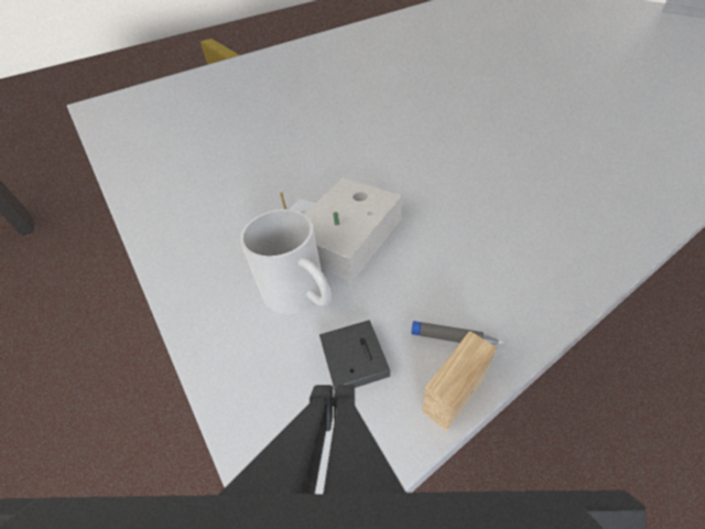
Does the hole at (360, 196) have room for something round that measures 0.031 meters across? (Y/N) N.
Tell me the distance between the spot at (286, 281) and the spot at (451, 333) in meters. 0.177
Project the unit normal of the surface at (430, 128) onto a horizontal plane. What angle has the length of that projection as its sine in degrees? 0
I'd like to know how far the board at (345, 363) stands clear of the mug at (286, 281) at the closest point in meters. 0.027
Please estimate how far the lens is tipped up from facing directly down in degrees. 43
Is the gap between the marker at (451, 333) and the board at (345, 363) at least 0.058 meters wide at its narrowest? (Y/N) N.
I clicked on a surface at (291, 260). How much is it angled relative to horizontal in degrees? 89
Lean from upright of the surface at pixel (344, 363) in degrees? 90
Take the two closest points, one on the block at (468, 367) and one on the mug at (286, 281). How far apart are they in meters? 0.129
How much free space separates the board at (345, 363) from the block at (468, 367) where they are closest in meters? 0.043
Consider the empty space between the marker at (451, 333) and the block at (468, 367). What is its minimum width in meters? 0.016
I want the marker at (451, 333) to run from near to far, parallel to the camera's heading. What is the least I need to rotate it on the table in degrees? 72
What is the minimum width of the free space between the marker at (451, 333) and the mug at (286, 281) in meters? 0.089
